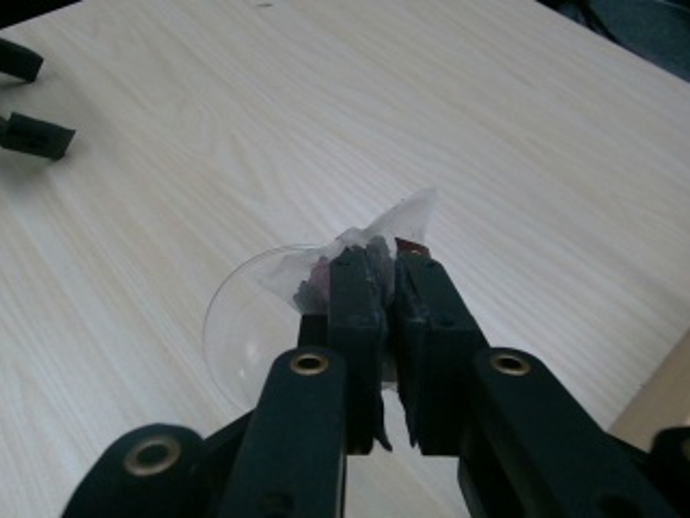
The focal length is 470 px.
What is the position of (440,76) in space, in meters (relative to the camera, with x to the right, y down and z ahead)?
(0.082, -0.156, 0.400)

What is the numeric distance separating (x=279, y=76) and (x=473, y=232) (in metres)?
0.21

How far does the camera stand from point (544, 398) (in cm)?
6.4

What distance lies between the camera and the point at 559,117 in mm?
380

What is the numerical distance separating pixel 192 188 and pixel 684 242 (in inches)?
13.29

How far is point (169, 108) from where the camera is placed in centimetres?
36.2

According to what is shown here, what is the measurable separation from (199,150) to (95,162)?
0.07m

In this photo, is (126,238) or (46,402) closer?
(46,402)

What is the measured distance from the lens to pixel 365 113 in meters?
0.37

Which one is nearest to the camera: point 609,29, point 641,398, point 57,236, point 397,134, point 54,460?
point 54,460

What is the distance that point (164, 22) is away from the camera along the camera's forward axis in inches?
16.60

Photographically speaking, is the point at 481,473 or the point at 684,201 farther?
the point at 684,201

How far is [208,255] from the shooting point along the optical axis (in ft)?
0.96

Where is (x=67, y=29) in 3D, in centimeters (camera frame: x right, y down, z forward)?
(-24.6, -20.4, 41.0)

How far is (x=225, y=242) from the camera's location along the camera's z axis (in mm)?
299

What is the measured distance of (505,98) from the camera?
388 millimetres

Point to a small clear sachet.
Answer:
[371, 251]

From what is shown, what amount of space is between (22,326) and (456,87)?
35.5 centimetres
